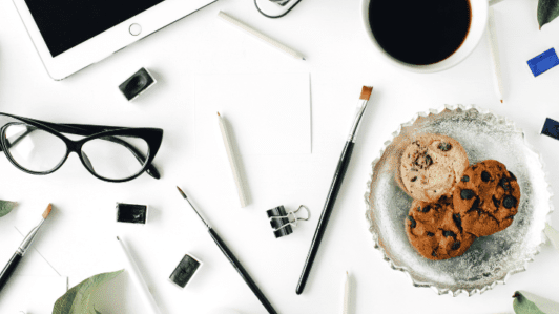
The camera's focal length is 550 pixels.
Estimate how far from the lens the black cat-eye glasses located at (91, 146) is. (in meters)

0.486 m.

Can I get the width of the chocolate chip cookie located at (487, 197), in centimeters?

That'd be about 6.3 cm.

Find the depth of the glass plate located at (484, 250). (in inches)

It's 18.5 in away.

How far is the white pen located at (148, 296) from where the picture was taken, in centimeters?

Close to 48.4 cm.

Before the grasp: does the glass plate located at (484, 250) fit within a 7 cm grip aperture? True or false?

false

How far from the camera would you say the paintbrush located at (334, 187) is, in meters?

It's 0.476 m away.

